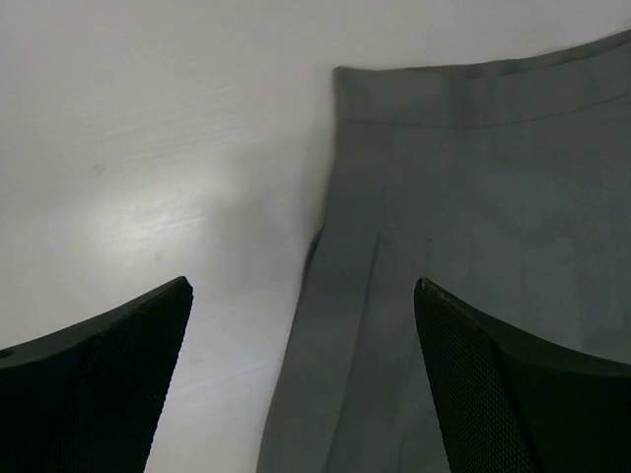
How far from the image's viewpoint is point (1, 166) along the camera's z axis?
0.272 m

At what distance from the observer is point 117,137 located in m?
0.282

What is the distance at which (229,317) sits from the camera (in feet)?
1.027

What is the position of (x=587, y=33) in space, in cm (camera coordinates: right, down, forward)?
(23.8, -18.1, 33.6)

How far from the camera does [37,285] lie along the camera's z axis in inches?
11.25

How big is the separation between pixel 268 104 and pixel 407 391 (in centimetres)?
26.1

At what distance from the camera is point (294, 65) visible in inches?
11.71

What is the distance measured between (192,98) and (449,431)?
27.3cm

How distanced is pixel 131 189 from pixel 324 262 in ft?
0.516

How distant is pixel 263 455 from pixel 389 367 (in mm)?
132

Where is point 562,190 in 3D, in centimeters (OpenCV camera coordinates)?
(21.7, -4.3, 33.7)

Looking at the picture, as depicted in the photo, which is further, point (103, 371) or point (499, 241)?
point (499, 241)

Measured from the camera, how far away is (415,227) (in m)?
0.322

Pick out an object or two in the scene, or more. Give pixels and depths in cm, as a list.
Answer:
- waistband (473, 94): 31.8 cm

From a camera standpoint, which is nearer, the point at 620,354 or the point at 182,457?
the point at 182,457

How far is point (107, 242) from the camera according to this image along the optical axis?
0.290 m

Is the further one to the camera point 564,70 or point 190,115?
point 564,70

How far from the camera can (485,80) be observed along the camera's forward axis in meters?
0.318
